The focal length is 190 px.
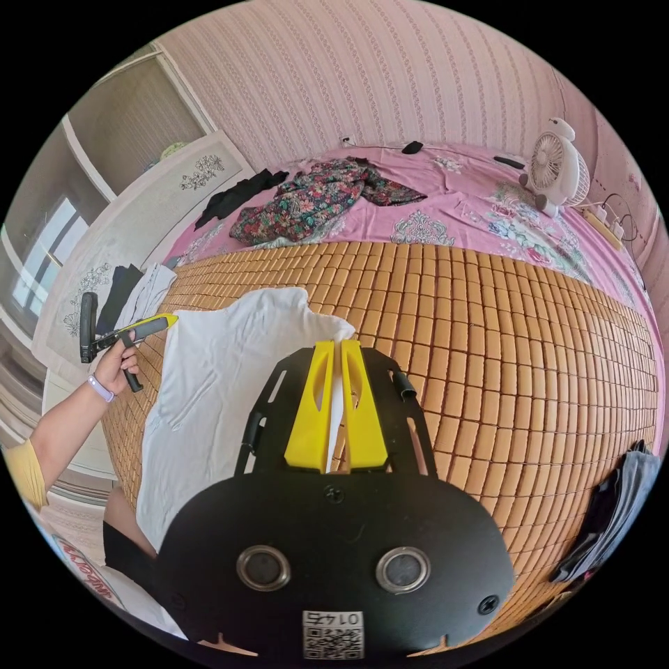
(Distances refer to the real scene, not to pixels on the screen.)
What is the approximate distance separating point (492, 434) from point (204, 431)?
0.388m

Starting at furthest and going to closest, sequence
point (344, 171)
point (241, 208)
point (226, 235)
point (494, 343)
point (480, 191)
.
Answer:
point (241, 208) → point (226, 235) → point (344, 171) → point (480, 191) → point (494, 343)

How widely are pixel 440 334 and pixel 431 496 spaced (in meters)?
0.209

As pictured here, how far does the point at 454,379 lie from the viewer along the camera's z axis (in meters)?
0.190

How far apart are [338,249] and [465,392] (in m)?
0.308

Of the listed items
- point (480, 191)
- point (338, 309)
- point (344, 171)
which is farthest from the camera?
point (344, 171)

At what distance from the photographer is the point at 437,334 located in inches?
8.58

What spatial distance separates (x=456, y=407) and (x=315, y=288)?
0.860 feet

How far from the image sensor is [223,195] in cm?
80.2

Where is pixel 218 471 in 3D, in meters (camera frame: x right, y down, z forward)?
(-0.167, 0.188, 0.214)

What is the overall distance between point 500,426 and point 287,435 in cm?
22.0

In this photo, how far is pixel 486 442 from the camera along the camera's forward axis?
0.150 meters

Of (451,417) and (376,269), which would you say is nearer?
(451,417)

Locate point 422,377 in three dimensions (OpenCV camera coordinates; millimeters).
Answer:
(99, 41, 203)

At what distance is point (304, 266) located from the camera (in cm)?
34.7

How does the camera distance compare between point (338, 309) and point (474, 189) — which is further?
point (474, 189)

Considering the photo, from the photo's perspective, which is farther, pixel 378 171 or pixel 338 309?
pixel 378 171

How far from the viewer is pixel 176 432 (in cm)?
26.1

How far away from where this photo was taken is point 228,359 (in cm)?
29.7

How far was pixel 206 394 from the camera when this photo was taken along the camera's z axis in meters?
0.280

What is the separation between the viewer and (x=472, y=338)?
20.2cm

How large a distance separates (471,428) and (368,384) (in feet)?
0.546

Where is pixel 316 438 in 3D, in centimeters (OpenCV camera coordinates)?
(-0.6, 3.5, 6.4)
